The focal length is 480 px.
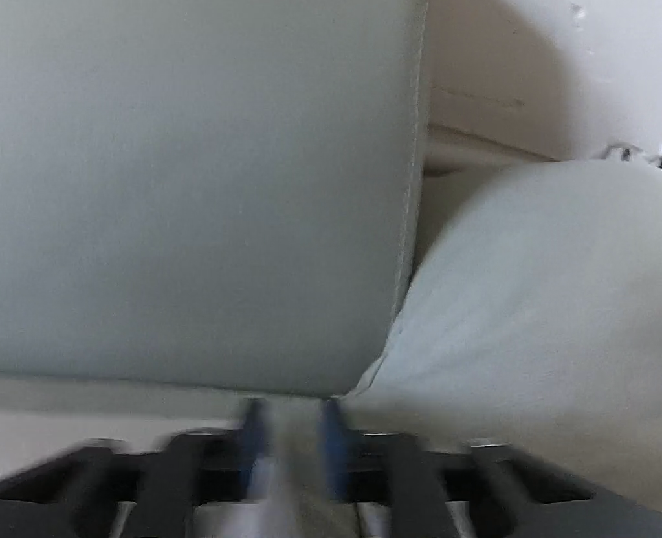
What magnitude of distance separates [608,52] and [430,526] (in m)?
0.332

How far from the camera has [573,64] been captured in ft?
0.895

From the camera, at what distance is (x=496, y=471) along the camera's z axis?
0.078m

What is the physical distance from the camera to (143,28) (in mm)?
148

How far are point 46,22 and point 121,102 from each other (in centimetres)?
4.6

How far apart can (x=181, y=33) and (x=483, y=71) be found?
0.190 m

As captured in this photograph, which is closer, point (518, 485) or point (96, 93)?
point (518, 485)

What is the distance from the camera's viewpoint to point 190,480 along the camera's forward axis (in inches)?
2.86

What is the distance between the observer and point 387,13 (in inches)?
6.56

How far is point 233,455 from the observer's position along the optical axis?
0.295 ft

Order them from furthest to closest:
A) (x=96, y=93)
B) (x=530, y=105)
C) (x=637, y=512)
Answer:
(x=530, y=105), (x=96, y=93), (x=637, y=512)

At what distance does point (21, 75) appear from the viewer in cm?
14.0

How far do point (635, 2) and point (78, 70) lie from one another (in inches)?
13.51

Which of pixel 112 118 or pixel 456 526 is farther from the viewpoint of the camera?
pixel 112 118

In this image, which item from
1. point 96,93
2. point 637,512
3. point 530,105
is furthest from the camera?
point 530,105

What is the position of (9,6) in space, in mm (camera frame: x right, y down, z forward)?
(-116, -102, 131)

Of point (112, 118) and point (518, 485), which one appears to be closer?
point (518, 485)

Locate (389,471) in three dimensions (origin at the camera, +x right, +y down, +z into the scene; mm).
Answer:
(11, 36, 82)

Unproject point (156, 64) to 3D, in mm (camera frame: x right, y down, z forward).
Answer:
(-60, -74, 153)

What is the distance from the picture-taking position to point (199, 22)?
0.502ft

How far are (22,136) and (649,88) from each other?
0.384 metres

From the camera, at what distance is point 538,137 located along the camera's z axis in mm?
294

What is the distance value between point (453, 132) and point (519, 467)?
0.802 ft
